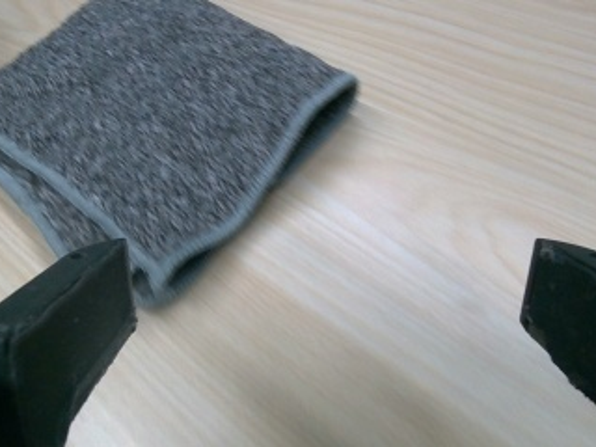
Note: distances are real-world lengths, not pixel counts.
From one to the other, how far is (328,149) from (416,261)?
0.065m

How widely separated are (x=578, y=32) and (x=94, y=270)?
25.6 cm

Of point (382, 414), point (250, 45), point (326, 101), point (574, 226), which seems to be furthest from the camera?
point (250, 45)

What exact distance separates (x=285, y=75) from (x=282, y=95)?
0.049 ft

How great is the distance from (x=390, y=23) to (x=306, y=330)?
7.13 inches

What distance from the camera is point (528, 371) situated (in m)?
0.130

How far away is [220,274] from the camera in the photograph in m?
0.156

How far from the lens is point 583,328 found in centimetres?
7.4

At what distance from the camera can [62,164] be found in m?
0.172

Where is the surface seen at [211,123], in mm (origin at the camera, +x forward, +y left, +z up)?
(183, 39, 45)

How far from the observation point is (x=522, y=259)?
0.494 ft

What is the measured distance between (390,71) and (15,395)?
0.670 ft

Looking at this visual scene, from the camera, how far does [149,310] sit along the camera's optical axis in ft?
0.494

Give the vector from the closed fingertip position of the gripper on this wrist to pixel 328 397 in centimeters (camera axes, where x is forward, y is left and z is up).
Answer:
(1.8, -0.3, -4.8)

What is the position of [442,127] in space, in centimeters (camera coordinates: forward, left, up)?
(18.6, -6.6, 4.4)

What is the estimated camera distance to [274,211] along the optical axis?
16.9 cm

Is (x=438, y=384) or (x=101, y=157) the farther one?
(x=101, y=157)

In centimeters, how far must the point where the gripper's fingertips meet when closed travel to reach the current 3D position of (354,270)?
4.4

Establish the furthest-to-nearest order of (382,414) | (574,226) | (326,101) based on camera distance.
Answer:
1. (326,101)
2. (574,226)
3. (382,414)

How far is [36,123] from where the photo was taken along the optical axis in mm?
187

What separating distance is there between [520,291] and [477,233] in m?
0.026

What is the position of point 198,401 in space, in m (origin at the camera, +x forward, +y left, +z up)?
(0.133, 0.033, -0.059)

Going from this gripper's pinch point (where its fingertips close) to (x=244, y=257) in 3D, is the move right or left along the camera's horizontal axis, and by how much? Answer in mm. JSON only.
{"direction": "left", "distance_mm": 28}

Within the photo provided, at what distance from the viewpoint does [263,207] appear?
170 millimetres

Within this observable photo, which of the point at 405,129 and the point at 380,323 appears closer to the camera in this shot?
the point at 380,323

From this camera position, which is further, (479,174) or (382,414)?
(479,174)

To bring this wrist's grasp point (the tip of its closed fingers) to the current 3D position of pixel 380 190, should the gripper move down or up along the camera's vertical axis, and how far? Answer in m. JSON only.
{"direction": "up", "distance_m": 0.022}
